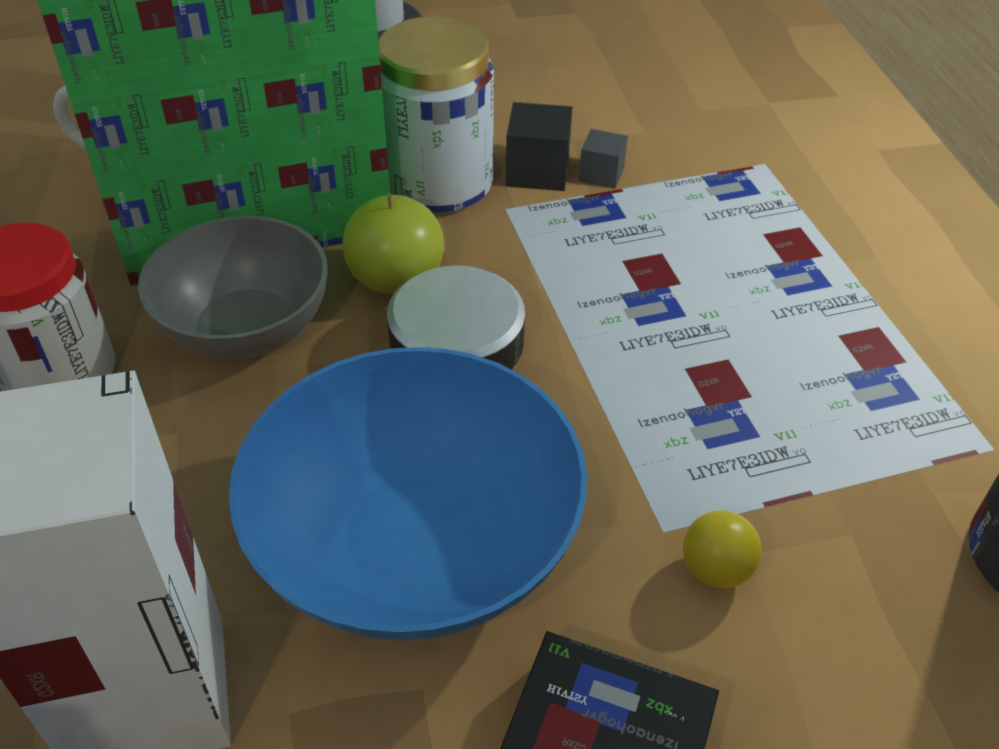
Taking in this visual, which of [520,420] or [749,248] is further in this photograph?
[749,248]

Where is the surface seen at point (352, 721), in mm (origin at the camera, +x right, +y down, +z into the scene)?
(-69, 164, 492)

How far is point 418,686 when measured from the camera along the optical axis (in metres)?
0.50

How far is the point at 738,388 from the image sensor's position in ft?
2.11

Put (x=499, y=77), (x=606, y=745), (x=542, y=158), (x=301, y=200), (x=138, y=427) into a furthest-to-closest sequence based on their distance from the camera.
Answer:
(x=499, y=77), (x=542, y=158), (x=301, y=200), (x=606, y=745), (x=138, y=427)

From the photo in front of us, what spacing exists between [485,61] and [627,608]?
1.222 feet

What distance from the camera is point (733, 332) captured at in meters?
0.68

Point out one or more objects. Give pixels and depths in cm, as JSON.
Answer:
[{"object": "block", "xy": [603, 158], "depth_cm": 76.6}, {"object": "bowl", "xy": [408, 492], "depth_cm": 57.9}]

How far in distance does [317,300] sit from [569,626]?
9.82 inches

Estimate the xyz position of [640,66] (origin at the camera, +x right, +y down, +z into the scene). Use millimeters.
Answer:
(122, -267, 903)

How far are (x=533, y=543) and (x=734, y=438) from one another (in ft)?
0.49

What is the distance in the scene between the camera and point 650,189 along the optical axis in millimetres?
781

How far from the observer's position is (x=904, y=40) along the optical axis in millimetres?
2439

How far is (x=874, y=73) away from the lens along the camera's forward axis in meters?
0.90

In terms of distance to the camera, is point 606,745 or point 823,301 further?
point 823,301

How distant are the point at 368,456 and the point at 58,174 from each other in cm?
38.1

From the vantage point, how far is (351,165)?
0.69 m

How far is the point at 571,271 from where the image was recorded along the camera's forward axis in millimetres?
716
